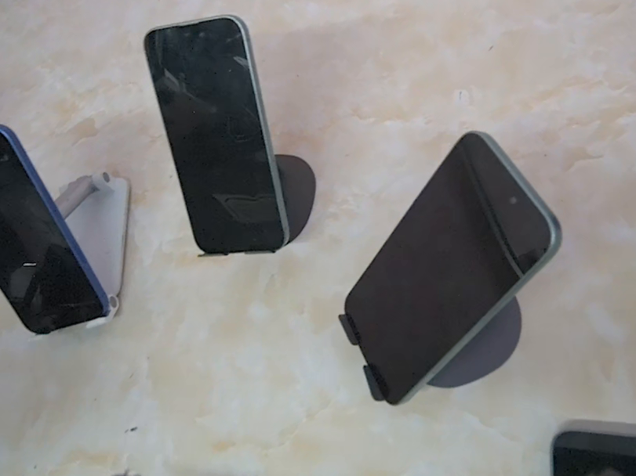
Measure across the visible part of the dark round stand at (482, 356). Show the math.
Real size ≈ 5.9 cm
Edges: (451, 388), (520, 318)
Size in the image = √((520 - 451)² + (388 - 318)²) = 98 px
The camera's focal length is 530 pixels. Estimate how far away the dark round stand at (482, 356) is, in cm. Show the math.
Distance from the camera = focal length × real size / size in the image = 530 × 5.9 / 98 = 31.9 cm
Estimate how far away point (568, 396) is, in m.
0.298
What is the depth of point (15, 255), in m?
0.379
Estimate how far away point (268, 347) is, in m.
0.365
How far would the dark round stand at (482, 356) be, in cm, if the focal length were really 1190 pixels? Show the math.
Distance from the camera = focal length × real size / size in the image = 1190 × 5.9 / 98 = 71.6 cm
